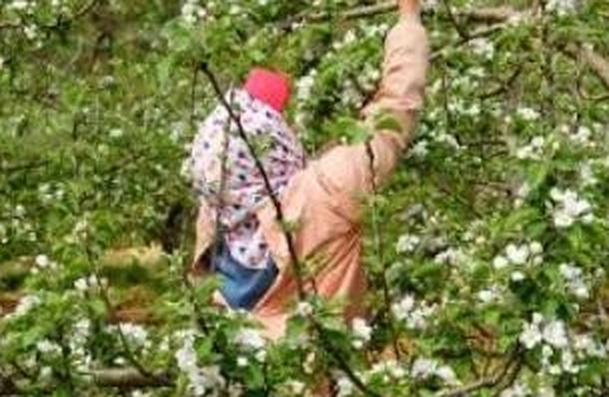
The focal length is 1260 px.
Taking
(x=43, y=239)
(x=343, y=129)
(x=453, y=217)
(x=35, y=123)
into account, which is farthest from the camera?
(x=35, y=123)

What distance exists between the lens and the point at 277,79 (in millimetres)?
3926

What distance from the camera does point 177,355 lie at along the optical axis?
3.28 m

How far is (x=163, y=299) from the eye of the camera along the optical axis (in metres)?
3.31

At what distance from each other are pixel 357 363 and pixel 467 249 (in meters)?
0.55

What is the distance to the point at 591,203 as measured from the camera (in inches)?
128

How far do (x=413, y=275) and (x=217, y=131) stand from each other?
2.43 feet

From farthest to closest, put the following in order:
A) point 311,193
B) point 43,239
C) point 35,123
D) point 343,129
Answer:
point 35,123 > point 43,239 > point 311,193 > point 343,129

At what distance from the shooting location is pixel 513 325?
129 inches

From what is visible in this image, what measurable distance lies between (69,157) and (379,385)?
3997 millimetres

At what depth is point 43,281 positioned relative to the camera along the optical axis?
11.4 feet

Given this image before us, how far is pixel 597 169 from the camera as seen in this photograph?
3.48m

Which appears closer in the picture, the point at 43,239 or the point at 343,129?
the point at 343,129

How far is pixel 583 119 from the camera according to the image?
15.7 feet

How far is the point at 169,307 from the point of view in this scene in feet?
10.3

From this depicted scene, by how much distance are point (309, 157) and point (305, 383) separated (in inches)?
50.8

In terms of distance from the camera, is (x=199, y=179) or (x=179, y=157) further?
(x=179, y=157)

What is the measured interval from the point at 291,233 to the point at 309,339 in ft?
0.92

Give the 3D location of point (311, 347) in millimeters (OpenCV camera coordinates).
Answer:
(19, 394, 3325)

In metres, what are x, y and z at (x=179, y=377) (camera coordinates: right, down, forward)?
(-0.32, 0.46, 3.25)

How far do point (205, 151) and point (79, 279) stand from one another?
1.85 ft

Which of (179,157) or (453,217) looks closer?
(453,217)

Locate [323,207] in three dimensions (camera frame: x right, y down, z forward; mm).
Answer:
(55, 26, 3600)
